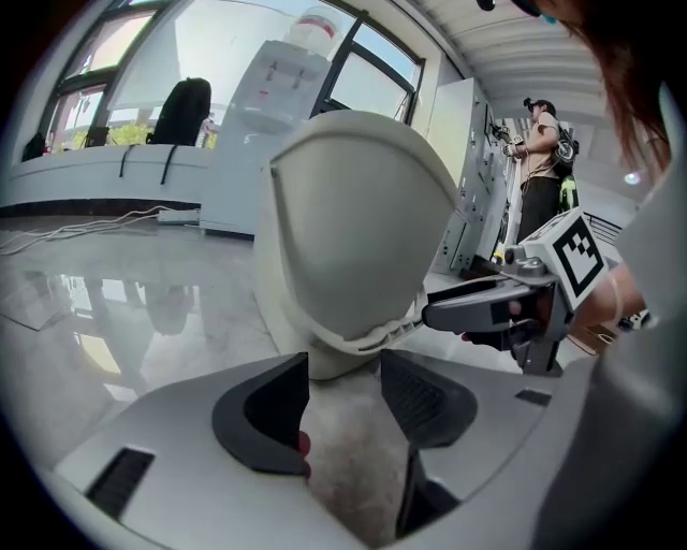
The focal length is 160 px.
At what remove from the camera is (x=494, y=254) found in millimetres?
1754

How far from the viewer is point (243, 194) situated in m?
0.49

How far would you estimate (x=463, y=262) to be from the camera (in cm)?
136.8

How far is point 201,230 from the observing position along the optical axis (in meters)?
0.48

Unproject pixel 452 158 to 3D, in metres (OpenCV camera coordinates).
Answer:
(0.827, -0.872, 0.954)

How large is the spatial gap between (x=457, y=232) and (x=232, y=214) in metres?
1.46

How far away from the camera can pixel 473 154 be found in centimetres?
91.0

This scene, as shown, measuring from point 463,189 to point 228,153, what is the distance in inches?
56.54

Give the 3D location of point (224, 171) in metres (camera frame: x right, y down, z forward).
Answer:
(-0.426, -0.360, 0.445)

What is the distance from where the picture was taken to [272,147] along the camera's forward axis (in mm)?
462

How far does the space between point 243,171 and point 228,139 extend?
15.5 cm

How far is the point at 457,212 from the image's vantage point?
103.7cm

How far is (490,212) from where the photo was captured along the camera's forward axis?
1383mm

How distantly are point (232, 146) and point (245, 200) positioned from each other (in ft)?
0.70

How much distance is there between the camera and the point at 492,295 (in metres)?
0.10

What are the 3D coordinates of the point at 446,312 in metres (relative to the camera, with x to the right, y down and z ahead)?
(0.091, 0.036, 0.129)
